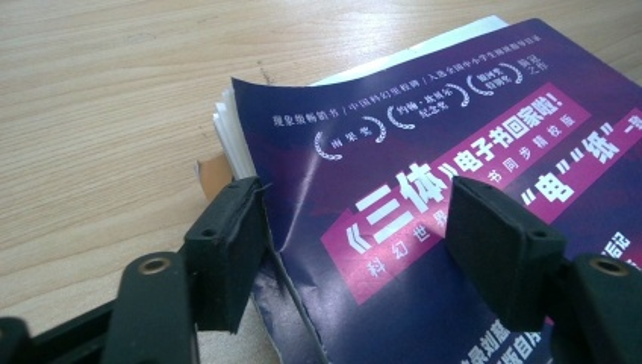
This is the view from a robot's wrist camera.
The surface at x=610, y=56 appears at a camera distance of 21.2 centimeters.
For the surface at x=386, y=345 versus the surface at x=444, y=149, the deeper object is the surface at x=444, y=149.
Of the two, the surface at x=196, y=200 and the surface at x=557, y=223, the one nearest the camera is the surface at x=557, y=223.
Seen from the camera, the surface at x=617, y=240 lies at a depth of 9.3 centimeters.
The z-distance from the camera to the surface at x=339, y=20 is 22.2 centimeters.
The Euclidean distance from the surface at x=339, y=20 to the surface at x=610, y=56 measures 17.8 centimeters.
